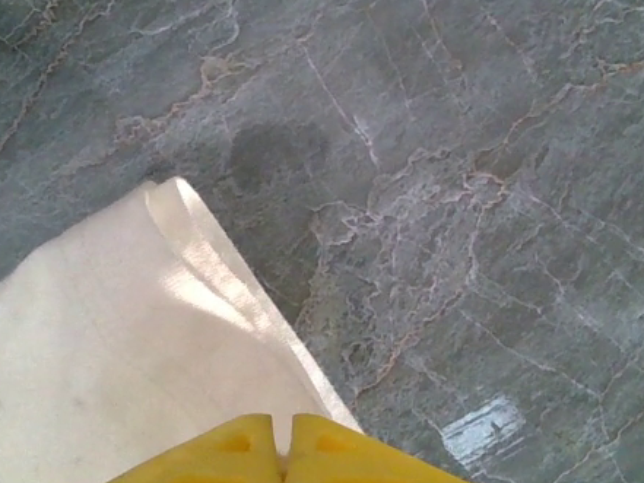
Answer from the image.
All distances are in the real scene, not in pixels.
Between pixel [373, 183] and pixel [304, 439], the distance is 69 mm.
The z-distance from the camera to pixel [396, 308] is 138 mm.
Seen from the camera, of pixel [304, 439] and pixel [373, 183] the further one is pixel [373, 183].
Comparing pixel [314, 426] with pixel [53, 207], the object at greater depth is pixel [53, 207].
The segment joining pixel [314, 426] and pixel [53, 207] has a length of 81 mm.
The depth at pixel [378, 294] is 137 mm.
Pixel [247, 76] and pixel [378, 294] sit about 59 mm from each other.
